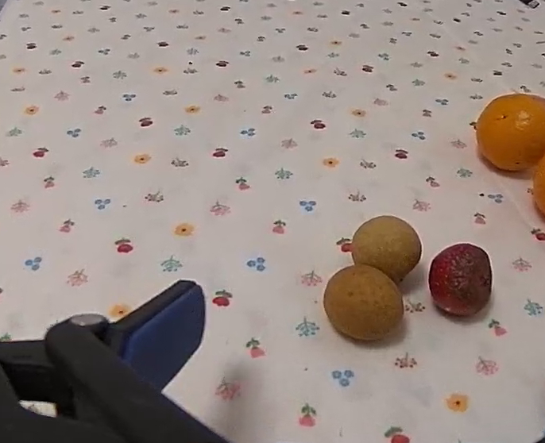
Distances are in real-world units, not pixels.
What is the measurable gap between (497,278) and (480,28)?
0.26m

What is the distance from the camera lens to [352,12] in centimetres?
41.5

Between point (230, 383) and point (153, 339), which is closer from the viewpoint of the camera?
point (153, 339)

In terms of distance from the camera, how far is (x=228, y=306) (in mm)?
212

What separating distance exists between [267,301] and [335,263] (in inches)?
1.29

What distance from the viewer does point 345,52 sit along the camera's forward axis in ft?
1.19

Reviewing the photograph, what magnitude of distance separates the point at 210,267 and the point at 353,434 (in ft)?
0.28

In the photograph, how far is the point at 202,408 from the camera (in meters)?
0.18

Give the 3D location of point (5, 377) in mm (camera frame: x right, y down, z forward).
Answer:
(-41, 24, 81)

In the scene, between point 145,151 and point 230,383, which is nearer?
point 230,383

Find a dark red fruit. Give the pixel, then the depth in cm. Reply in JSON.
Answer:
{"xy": [460, 278], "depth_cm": 19.9}

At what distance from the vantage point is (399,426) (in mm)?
178

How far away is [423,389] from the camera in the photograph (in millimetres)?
188

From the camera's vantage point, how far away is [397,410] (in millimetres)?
182

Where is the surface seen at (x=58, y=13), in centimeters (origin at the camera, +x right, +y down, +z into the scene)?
(-15.8, -14.1, 38.5)

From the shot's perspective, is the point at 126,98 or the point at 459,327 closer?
the point at 459,327

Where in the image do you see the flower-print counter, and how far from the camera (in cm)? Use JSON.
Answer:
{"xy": [200, 95], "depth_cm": 31.3}

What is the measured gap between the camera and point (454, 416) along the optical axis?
0.589 feet

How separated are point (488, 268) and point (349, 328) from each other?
0.06 metres
